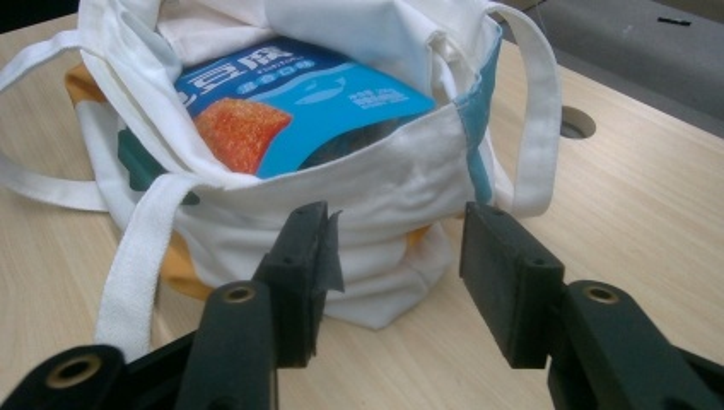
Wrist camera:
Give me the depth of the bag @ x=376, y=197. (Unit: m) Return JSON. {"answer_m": 0.17}
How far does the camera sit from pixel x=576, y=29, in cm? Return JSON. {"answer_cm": 165}
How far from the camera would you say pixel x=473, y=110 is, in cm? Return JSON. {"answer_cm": 16}
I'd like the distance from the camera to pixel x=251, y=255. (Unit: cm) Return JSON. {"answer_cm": 17}
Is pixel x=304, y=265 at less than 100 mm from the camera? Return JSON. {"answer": true}
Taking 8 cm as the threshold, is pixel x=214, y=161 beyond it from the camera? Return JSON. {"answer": true}
